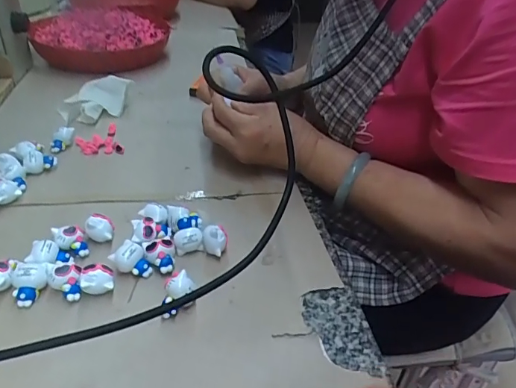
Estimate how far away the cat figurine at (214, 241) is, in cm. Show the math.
Endpoints: (216, 225), (216, 257)
True span ≈ 2.9 cm
Span in the image = 257 - 225 = 32 px
Focal length ≈ 440 px
Distance = focal length · true span / span in the image = 440 · 2.9 / 32 = 39.9 cm
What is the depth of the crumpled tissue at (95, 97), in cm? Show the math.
Endpoints: (58, 109), (128, 89)
True span ≈ 10.0 cm
Span in the image = √((128 - 58)² + (109 - 89)²) = 73 px
Distance = focal length · true span / span in the image = 440 · 10.0 / 73 = 60.3 cm
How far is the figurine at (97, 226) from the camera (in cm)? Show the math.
Endpoints: (99, 213), (99, 243)
True span ≈ 2.7 cm
Span in the image = 243 - 213 = 30 px
Distance = focal length · true span / span in the image = 440 · 2.7 / 30 = 39.6 cm
